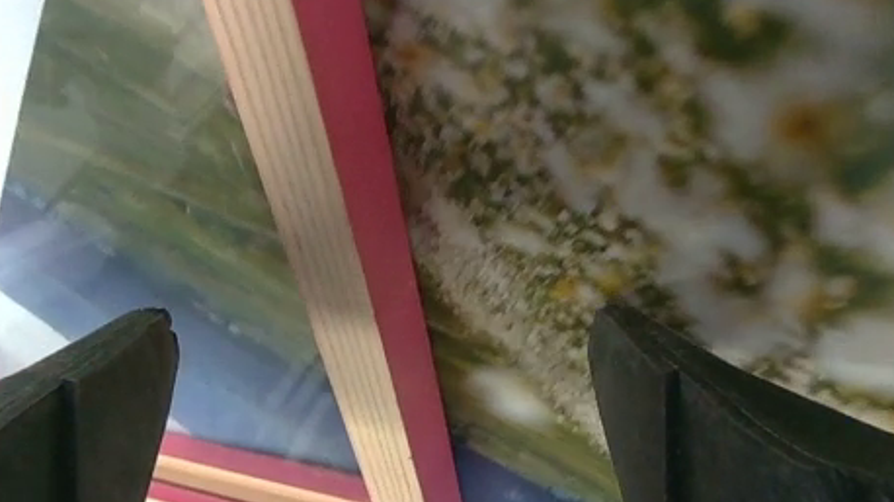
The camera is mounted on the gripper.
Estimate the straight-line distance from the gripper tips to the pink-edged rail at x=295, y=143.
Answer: About 44 mm
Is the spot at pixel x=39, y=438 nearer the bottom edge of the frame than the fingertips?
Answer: Yes
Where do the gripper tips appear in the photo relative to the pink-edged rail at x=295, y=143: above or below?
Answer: Below
